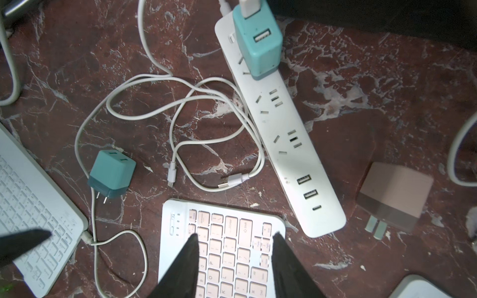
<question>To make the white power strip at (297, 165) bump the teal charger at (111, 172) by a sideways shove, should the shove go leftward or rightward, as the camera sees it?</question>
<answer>leftward</answer>
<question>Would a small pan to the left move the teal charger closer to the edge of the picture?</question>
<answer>no</answer>
